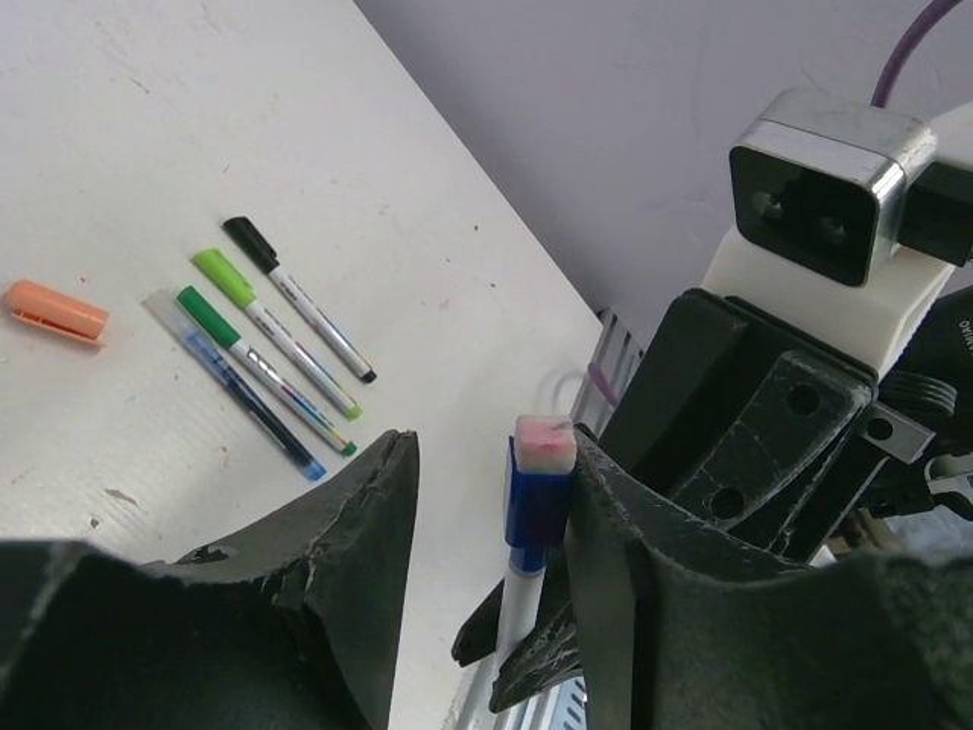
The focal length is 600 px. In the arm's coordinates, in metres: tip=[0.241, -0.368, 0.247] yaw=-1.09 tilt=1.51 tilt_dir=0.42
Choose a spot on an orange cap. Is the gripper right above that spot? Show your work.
Orange cap: pixel (35, 304)
Spot straight below the gripper: (164, 599)
Offset right in the image: about -0.102 m
Offset up in the image: about 0.110 m
Image right, in the arm's axes = (cos(yaw), sin(yaw)) = (cos(-1.09), sin(-1.09)) = (0.462, -0.887)
Image up, in the arm's axes = (-sin(yaw), cos(yaw)) = (0.887, 0.462)
Move = offset right * image right + offset up * image up = -0.102 * (0.462, -0.887) + 0.110 * (0.887, 0.462) = (0.050, 0.141) m
New position = tip + move = (0.241, -0.368) + (0.050, 0.141) = (0.291, -0.227) m
Distance to move = sqrt(0.050^2 + 0.141^2) = 0.150 m
Lined up (within 0.02 m)? 0.150 >= 0.02, so no
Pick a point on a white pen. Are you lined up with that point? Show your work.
White pen: pixel (215, 265)
Spot straight below the gripper: (164, 599)
Offset right in the image: about -0.034 m, ignoring height (the point only appears right of the landing spot because of the viewpoint)
Offset up in the image: about 0.186 m
Image right, in the arm's axes = (cos(yaw), sin(yaw)) = (cos(-1.09), sin(-1.09)) = (0.462, -0.887)
Image up, in the arm's axes = (-sin(yaw), cos(yaw)) = (0.887, 0.462)
Move = offset right * image right + offset up * image up = -0.034 * (0.462, -0.887) + 0.186 * (0.887, 0.462) = (0.149, 0.116) m
New position = tip + move = (0.241, -0.368) + (0.149, 0.116) = (0.390, -0.252) m
Distance to move = sqrt(0.149^2 + 0.116^2) = 0.189 m
Lined up (within 0.02 m)? 0.189 >= 0.02, so no
